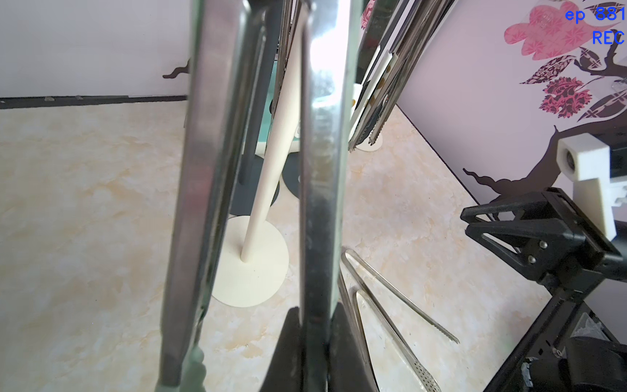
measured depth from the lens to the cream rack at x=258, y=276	39 centimeters.
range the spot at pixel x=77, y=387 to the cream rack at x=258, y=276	22 centimeters.
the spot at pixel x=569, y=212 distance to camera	25 centimeters.
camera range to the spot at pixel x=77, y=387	27 centimeters.
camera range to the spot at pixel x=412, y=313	45 centimeters.
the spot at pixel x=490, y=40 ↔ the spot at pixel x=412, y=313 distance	69 centimeters.
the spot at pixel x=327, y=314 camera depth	7 centimeters.
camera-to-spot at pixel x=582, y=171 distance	21 centimeters.
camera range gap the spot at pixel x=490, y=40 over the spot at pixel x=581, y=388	27 centimeters.
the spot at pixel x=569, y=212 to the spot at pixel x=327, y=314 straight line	32 centimeters.
